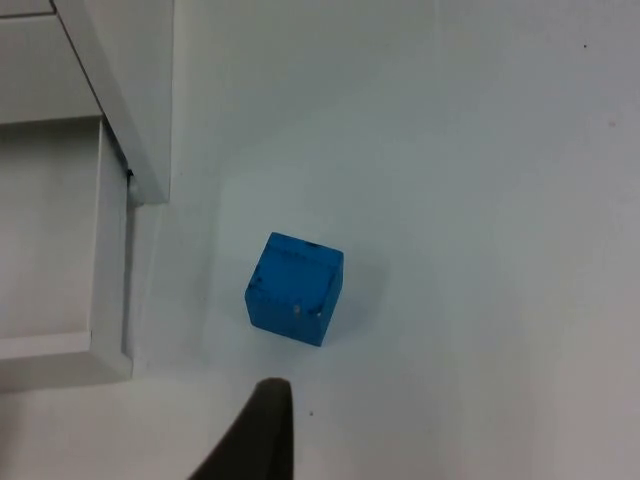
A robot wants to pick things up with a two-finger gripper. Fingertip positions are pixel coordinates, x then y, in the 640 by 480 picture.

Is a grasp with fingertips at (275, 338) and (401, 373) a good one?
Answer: No

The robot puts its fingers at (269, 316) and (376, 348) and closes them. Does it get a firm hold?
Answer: No

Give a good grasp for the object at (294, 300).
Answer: [[247, 278], [349, 309]]

